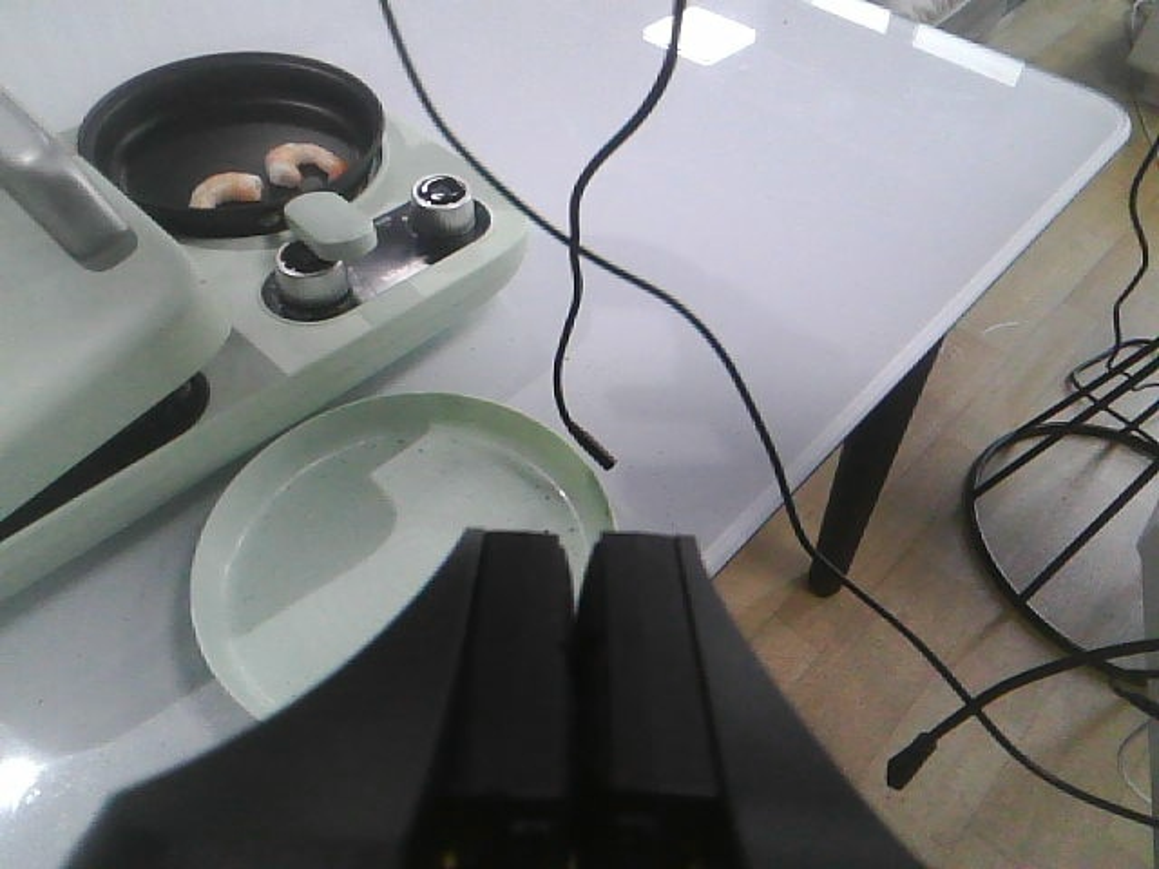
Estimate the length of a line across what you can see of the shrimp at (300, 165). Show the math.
True size ≈ 4.6 cm
Endpoints: (265, 165), (346, 165)
Apparent size = 346 - 265 = 81 px
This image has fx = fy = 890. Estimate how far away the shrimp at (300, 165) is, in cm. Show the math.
Depth = focal length * true size / apparent size = 890 * 4.6 / 81 = 50.5 cm
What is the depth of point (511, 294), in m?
0.54
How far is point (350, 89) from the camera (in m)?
0.55
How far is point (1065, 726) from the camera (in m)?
1.19
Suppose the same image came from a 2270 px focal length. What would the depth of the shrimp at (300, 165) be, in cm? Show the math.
Depth = focal length * true size / apparent size = 2270 * 4.6 / 81 = 128.9 cm
